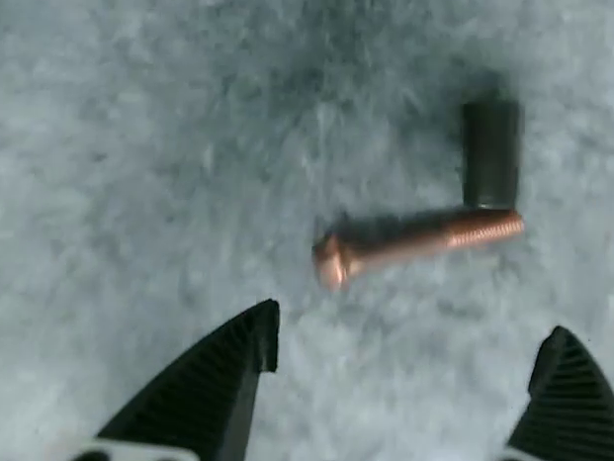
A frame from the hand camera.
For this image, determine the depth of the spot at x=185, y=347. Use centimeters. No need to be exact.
16cm
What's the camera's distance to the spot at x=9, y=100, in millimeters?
140mm
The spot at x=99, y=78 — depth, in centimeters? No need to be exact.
14cm
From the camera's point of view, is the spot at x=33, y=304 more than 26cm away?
no
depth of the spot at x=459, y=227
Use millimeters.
156mm
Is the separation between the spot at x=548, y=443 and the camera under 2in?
no
